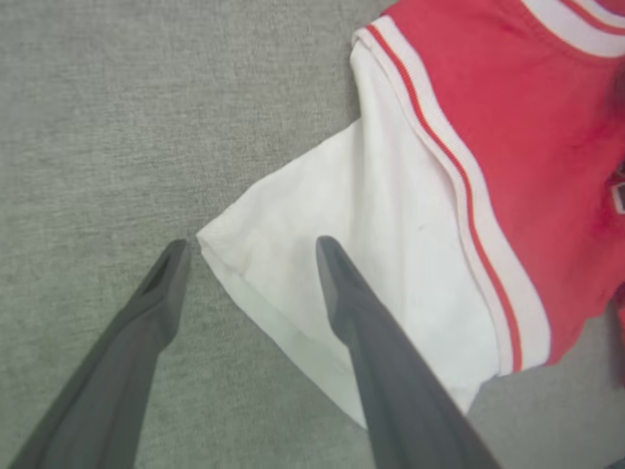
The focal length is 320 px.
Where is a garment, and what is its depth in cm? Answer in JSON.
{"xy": [491, 193], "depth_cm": 13.4}
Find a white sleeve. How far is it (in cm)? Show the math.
Pixel: (361, 191)
Edges: (288, 163), (495, 375)
Span in pixels = √((495 − 288)² + (375 − 163)²) = 296 px
Real span ≈ 12.1 cm
Distance = focal length × real span ÷ span in pixels = 320 × 12.1 ÷ 296 = 13.1 cm
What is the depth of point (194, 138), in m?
0.12
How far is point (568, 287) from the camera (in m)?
0.13
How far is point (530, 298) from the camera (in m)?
0.13
